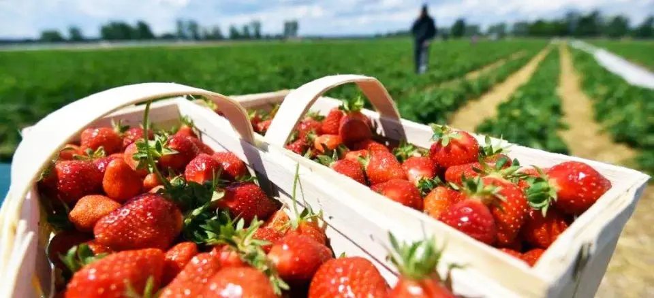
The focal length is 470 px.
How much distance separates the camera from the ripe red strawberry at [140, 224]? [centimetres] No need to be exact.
26
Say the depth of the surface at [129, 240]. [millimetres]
264
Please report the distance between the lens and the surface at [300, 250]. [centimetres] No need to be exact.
25
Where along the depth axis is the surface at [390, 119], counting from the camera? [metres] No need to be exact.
0.38
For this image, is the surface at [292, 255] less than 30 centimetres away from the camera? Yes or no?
yes
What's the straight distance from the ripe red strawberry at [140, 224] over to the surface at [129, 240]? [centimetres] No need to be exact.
1
